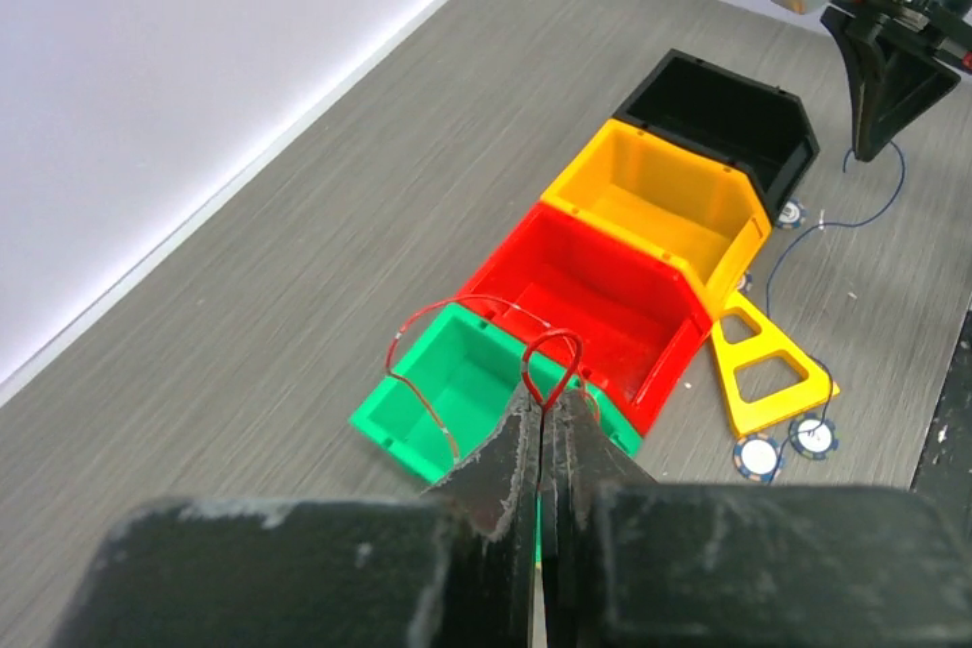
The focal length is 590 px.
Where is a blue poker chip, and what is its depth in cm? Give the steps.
Position in the image: (758, 459)
Edges: (733, 459), (782, 459)
Apparent size = 782 - 733 = 49 px
True size ~ 3.9 cm
Distance from the camera = focal length * true size / apparent size = 590 * 3.9 / 49 = 47.0 cm
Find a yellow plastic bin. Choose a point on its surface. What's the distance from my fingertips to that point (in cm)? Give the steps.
Where the fingertips would meet: at (549, 397), depth ~ 14.9 cm
Yellow plastic bin: at (670, 201), depth ~ 58.4 cm
Forward = object depth - fingertip depth = 58.4 - 14.9 = 43.5 cm
Right of the fingertips ~ 11.2 cm
Down from the fingertips ~ -14.2 cm
Distance = sqrt(forward**2 + right**2 + down**2) = sqrt(43.5**2 + 11.2**2 + (-14.2)**2) = 47.1 cm
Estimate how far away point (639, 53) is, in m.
0.716
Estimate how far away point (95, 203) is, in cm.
53.8
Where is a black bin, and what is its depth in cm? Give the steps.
Position in the image: (731, 118)
Edges: (651, 73), (807, 170)
Apparent size = sqrt((807 - 651)**2 + (170 - 73)**2) = 184 px
True size ~ 18.4 cm
Distance from the camera = focal length * true size / apparent size = 590 * 18.4 / 184 = 59.0 cm
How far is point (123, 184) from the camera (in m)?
0.552
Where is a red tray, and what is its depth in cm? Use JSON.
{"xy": [579, 280], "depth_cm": 55.3}
